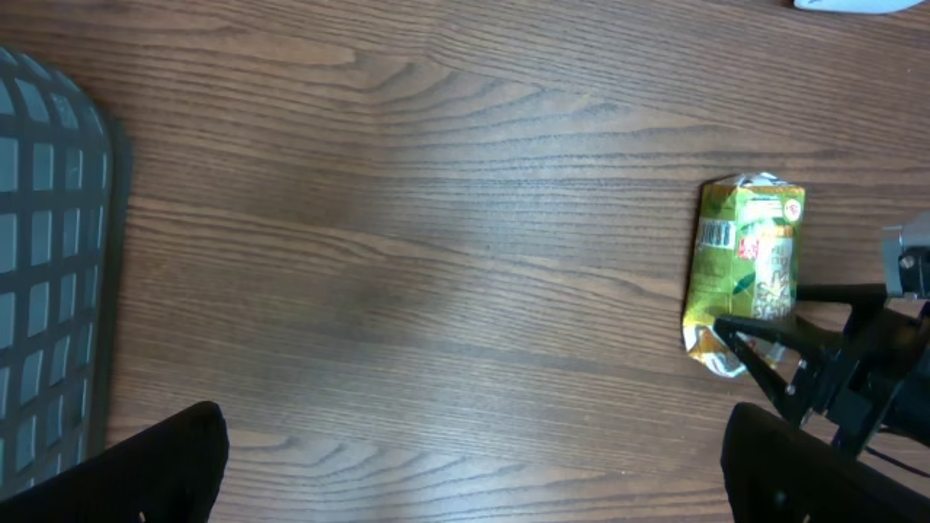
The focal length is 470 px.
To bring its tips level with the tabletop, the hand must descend 25 cm.
